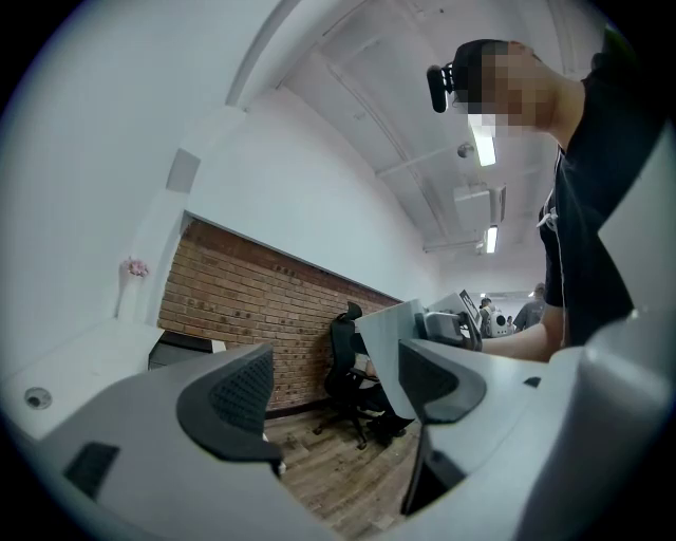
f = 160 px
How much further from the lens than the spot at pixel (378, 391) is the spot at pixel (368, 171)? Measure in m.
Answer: 0.92 meters
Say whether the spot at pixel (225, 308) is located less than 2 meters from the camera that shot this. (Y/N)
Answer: Y
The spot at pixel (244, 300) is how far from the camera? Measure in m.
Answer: 0.99 meters
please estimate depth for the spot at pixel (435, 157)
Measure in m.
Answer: 1.73 meters
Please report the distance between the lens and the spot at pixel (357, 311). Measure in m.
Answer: 1.50 meters
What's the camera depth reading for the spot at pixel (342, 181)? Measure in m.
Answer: 1.57 meters
